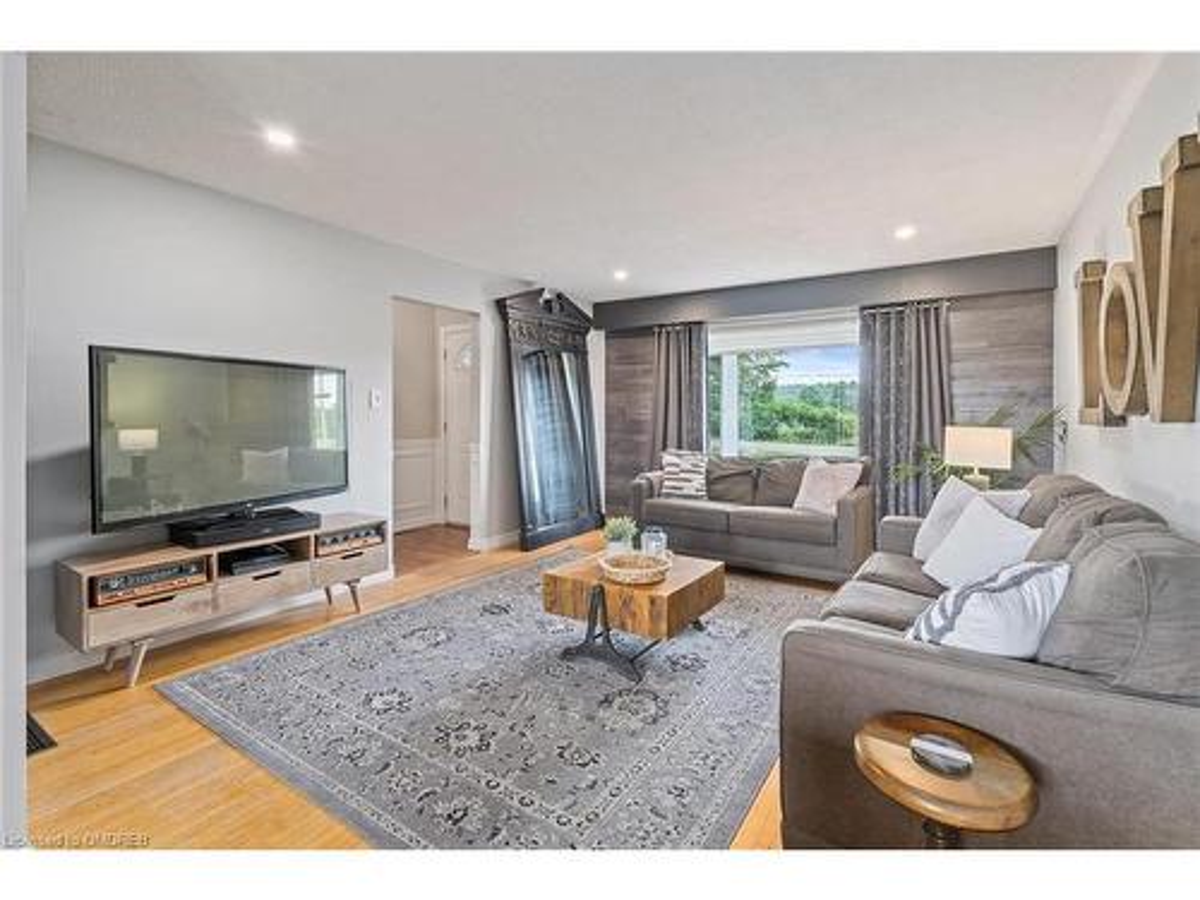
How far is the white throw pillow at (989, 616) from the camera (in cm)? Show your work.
Endpoints: (907, 637), (1070, 566)
True size ≈ 42.4 cm
Size in pixels = sqrt((1070 - 907)^2 + (637 - 566)^2) = 178 px
Focal length ≈ 570 px
Distance from the camera = focal length * true size / size in pixels = 570 * 42.4 / 178 = 135.8 cm
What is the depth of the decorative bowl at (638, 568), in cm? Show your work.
Endpoints: (599, 567), (671, 567)
True size ≈ 33.4 cm
Size in pixels = 671 - 599 = 72 px
Distance from the camera = focal length * true size / size in pixels = 570 * 33.4 / 72 = 264.4 cm
